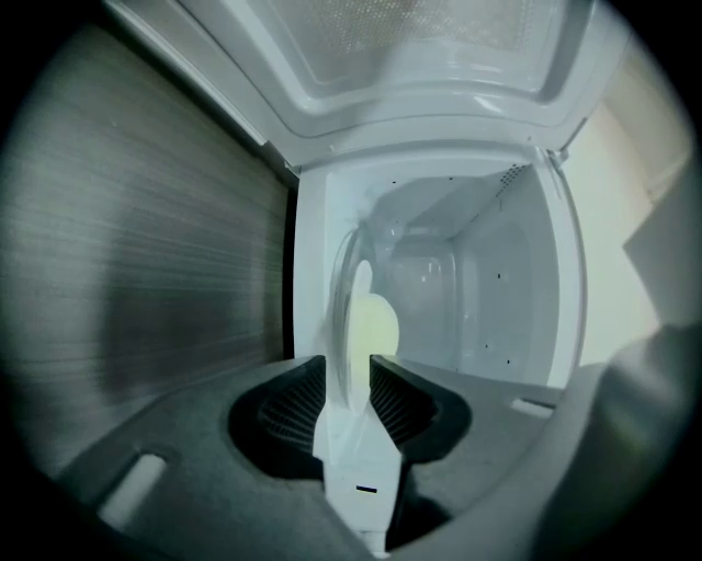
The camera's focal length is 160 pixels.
Operator: What's the camera's distance to point (329, 134) in millimeters?
Robot: I'd say 94 millimeters.
Operator: between point (339, 328) and point (438, 237) which is further from camera
Robot: Point (438, 237) is further away.
Operator: Which sits closer to the camera, point (431, 217) or point (325, 135), in this frame?
Robot: Point (325, 135), by the look of it.
Operator: whats closer to the camera point (482, 181) or point (225, 274)
Robot: That's point (225, 274).
